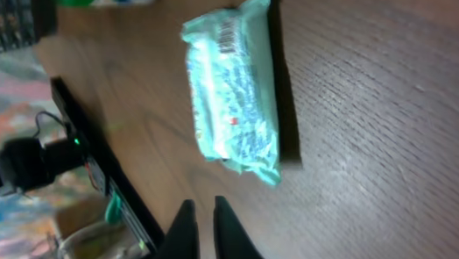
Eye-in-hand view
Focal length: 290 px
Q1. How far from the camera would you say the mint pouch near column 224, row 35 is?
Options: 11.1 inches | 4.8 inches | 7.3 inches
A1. 7.3 inches

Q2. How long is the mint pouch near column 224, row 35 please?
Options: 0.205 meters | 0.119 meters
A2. 0.119 meters

